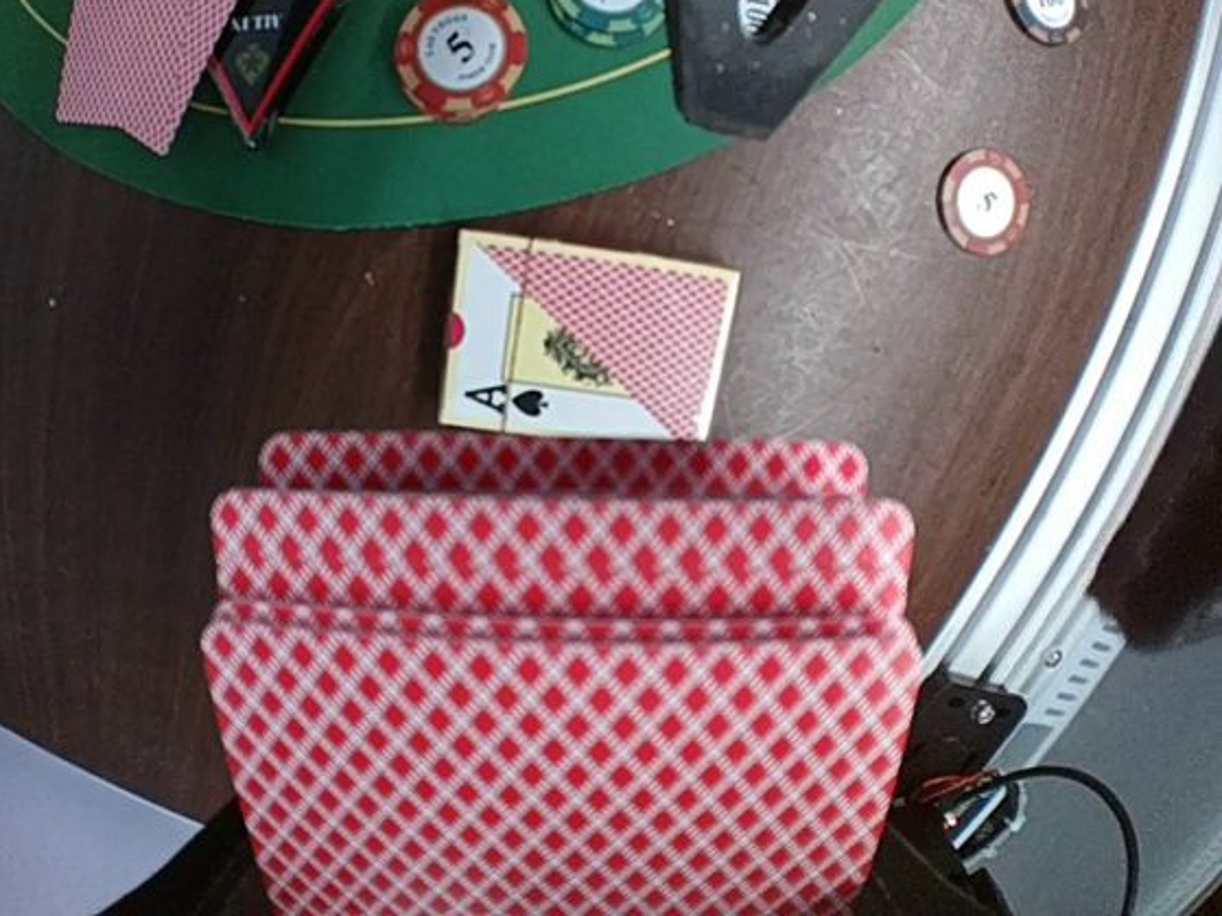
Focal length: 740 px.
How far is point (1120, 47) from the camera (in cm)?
21.0
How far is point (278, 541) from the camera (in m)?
0.061
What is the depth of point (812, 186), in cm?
23.7
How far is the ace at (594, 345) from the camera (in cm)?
24.2
